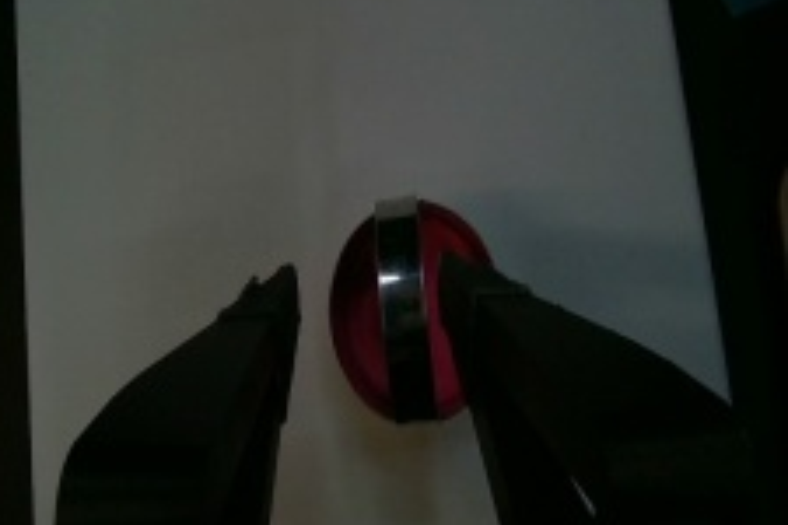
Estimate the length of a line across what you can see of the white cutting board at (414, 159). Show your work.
Real size ≈ 27.1 cm
Edge pixels: (25, 175), (686, 148)
Size in the image = sqrt((686 - 25)^2 + (175 - 148)^2) = 662 px
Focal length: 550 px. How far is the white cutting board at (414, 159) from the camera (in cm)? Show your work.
Depth = focal length * real size / size in the image = 550 * 27.1 / 662 = 22.5 cm
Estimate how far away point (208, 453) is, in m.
0.07
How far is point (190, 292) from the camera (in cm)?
22.5
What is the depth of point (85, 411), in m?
0.23
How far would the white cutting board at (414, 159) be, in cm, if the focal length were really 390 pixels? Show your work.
Depth = focal length * real size / size in the image = 390 * 27.1 / 662 = 16.0 cm
